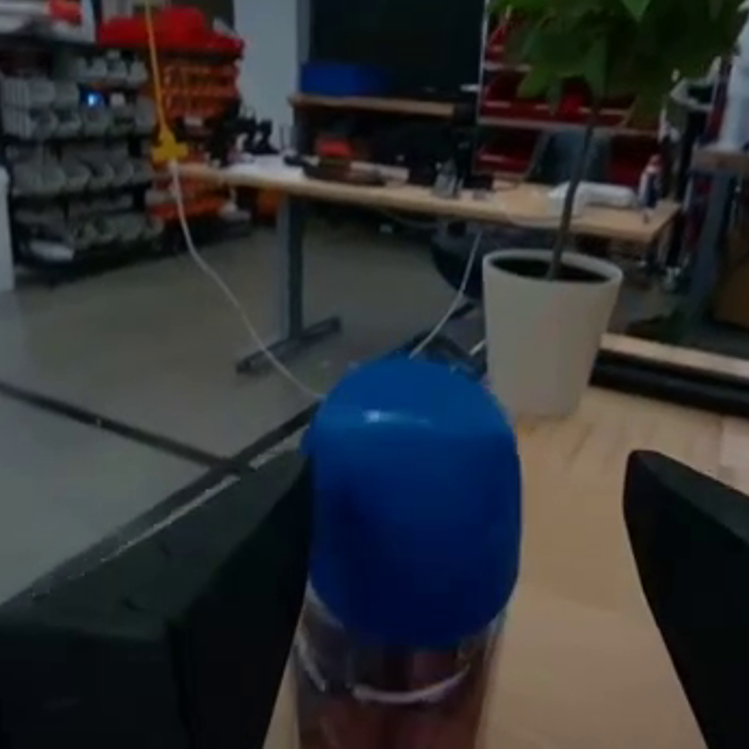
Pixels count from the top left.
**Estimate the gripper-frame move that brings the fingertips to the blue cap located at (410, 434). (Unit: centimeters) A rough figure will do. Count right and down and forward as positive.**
(-1, -1, +1)

